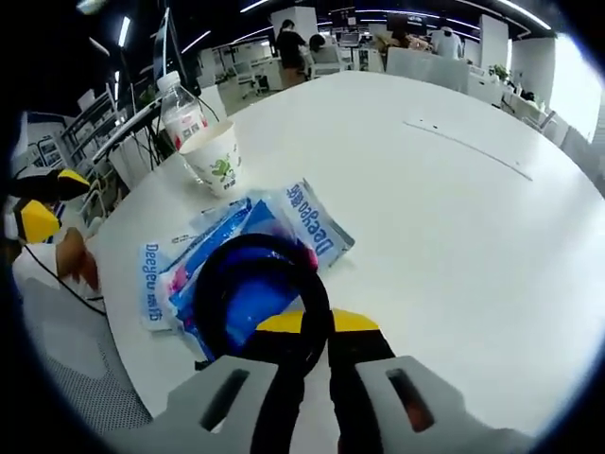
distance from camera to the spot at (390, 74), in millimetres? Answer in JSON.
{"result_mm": 751}
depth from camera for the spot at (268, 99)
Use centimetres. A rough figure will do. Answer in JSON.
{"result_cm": 53}
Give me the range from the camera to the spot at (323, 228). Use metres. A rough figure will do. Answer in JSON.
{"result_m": 0.16}
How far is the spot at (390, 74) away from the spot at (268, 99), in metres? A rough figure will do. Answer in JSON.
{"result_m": 0.69}
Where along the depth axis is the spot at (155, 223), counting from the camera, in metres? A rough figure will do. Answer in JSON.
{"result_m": 0.23}
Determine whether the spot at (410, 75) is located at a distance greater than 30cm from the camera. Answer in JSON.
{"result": true}
